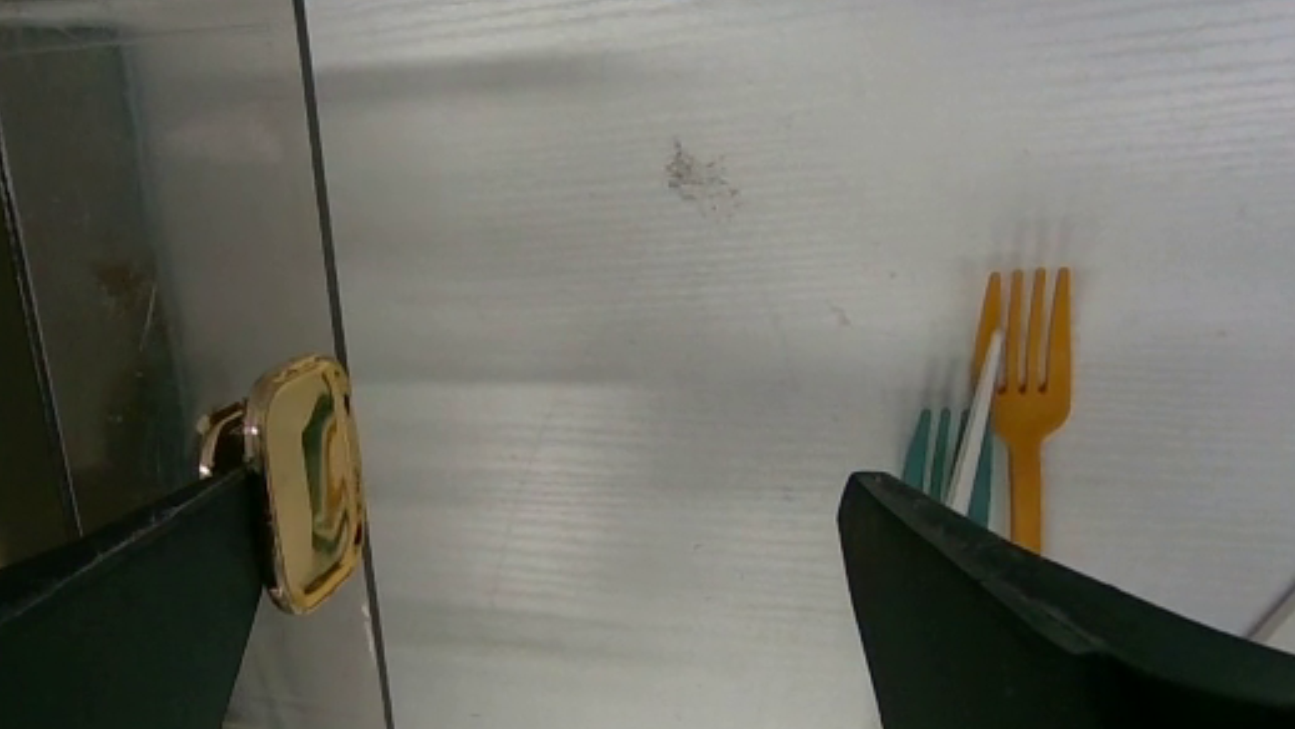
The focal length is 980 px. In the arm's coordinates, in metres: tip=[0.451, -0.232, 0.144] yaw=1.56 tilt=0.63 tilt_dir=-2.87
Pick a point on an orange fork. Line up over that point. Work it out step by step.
Orange fork: pixel (1031, 410)
Going straight down, the gripper lands at: (662, 321)
Error right in the image ≈ 0.093 m
Error up in the image ≈ -0.016 m
Image right, in the arm's axes = (cos(yaw), sin(yaw)) = (cos(1.56), sin(1.56)) = (0.011, 1.000)
Image up, in the arm's axes = (-sin(yaw), cos(yaw)) = (-1.000, 0.011)
Move = error right * image right + error up * image up = 0.093 * (0.011, 1.000) + (-0.016) * (-1.000, 0.011) = (0.017, 0.093) m
Target = tip + move = (0.451, -0.232) + (0.017, 0.093) = (0.468, -0.139) m
Distance to move = sqrt(0.017^2 + 0.093^2) = 0.095 m
Lined up already (within 0.02 m)? 0.095 >= 0.02, so no
